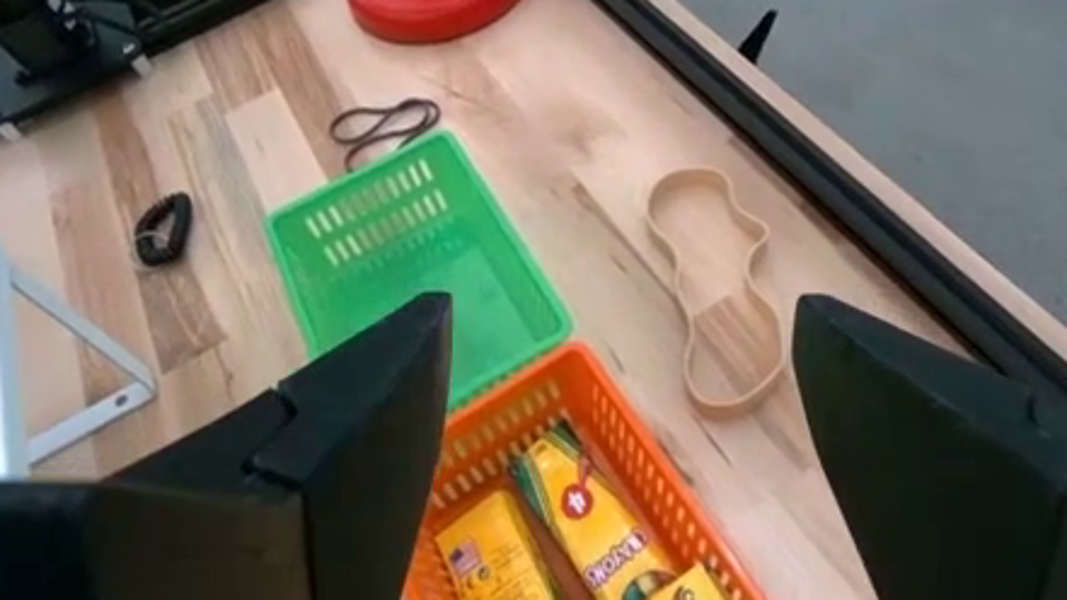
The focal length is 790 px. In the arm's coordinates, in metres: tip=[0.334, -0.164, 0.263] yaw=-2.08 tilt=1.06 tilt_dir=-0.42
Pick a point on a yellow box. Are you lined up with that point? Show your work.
Yellow box: pixel (487, 545)
Spot straight below the gripper: below the picture
Error right in the picture ≈ -0.080 m
Error up in the picture ≈ 0.043 m
Picture right, in the arm's axes = (cos(yaw), sin(yaw)) = (cos(-2.08), sin(-2.08)) = (-0.487, -0.873)
Picture up, in the arm's axes = (-sin(yaw), cos(yaw)) = (0.873, -0.487)
Move = error right * picture right + error up * picture up = -0.080 * (-0.487, -0.873) + 0.043 * (0.873, -0.487) = (0.076, 0.049) m
New position = tip + move = (0.334, -0.164) + (0.076, 0.049) = (0.410, -0.115) m
Distance to move = sqrt(0.076^2 + 0.049^2) = 0.090 m
Lined up (within 0.02 m)? 0.090 >= 0.02, so no
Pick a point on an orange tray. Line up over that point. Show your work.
Orange tray: pixel (562, 388)
Spot straight below the gripper: below the picture
Error right in the picture ≈ -0.044 m
Error up in the picture ≈ 0.105 m
Picture right, in the arm's axes = (cos(yaw), sin(yaw)) = (cos(-2.08), sin(-2.08)) = (-0.487, -0.873)
Picture up, in the arm's axes = (-sin(yaw), cos(yaw)) = (0.873, -0.487)
Move = error right * picture right + error up * picture up = -0.044 * (-0.487, -0.873) + 0.105 * (0.873, -0.487) = (0.113, -0.013) m
New position = tip + move = (0.334, -0.164) + (0.113, -0.013) = (0.447, -0.177) m
Distance to move = sqrt(0.113^2 + (-0.013)^2) = 0.114 m
Lined up already (within 0.02 m)? 0.114 >= 0.02, so no
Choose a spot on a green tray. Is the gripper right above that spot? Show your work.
Green tray: pixel (400, 233)
Spot straight below the gripper: below the picture
Error right in the picture ≈ -0.142 m
Error up in the picture ≈ 0.222 m
Picture right, in the arm's axes = (cos(yaw), sin(yaw)) = (cos(-2.08), sin(-2.08)) = (-0.487, -0.873)
Picture up, in the arm's axes = (-sin(yaw), cos(yaw)) = (0.873, -0.487)
Move = error right * picture right + error up * picture up = -0.142 * (-0.487, -0.873) + 0.222 * (0.873, -0.487) = (0.263, 0.016) m
New position = tip + move = (0.334, -0.164) + (0.263, 0.016) = (0.597, -0.148) m
Distance to move = sqrt(0.263^2 + 0.016^2) = 0.263 m
Lined up (within 0.02 m)? 0.263 >= 0.02, so no
